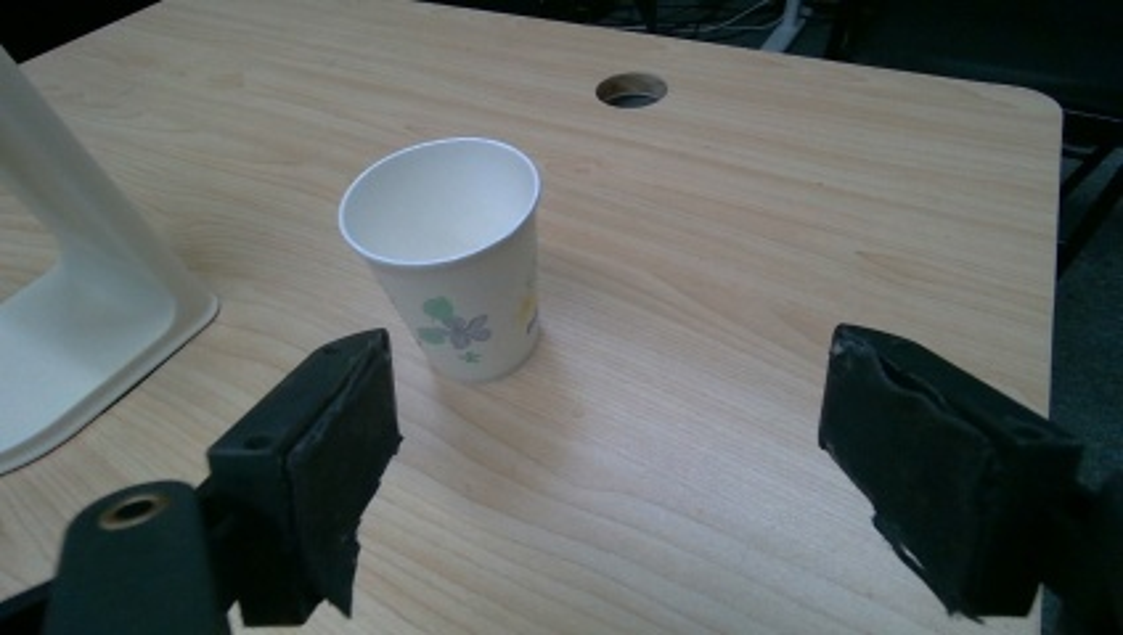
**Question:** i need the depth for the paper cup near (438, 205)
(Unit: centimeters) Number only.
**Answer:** 23.8

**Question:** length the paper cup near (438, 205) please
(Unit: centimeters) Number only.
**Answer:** 9.3

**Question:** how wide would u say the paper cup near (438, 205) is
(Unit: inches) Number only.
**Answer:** 2.3

